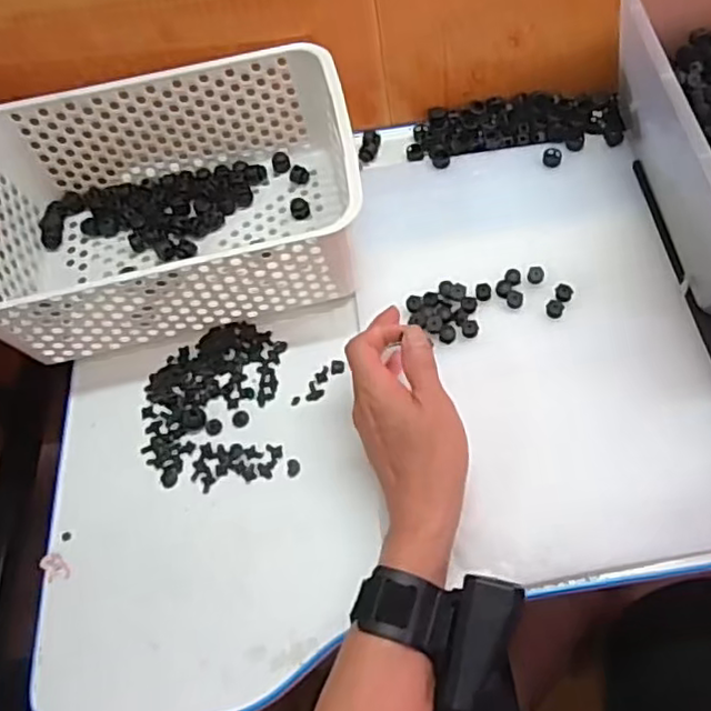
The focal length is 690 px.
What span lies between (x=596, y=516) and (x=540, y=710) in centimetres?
63.0

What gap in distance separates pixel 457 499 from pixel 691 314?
25.0 cm

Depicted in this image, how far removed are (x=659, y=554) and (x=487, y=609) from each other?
14.6 cm

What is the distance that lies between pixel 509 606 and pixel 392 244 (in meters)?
0.320

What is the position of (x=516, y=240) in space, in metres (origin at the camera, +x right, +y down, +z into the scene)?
(0.142, -0.102, 0.593)

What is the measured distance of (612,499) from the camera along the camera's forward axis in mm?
488

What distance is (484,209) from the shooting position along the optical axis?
610 millimetres

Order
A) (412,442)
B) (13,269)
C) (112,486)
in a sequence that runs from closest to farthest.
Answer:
1. (412,442)
2. (112,486)
3. (13,269)

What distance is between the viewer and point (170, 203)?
64.8 cm

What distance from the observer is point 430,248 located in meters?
0.602

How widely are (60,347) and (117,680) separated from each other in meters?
0.246

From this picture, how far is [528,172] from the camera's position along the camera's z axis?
614mm

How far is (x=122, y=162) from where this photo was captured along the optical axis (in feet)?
2.140

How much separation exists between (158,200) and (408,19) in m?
0.279

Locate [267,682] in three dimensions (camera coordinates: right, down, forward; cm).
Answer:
(-5.4, 20.9, 47.8)

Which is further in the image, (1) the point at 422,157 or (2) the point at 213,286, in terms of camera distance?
(1) the point at 422,157

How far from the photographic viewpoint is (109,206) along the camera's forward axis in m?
0.656

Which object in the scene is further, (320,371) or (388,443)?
(320,371)

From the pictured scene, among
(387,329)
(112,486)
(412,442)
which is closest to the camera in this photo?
(412,442)

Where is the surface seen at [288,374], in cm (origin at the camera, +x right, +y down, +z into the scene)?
(-5.2, 1.4, 56.9)

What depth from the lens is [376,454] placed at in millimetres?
463

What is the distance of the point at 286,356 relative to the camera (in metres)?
0.577
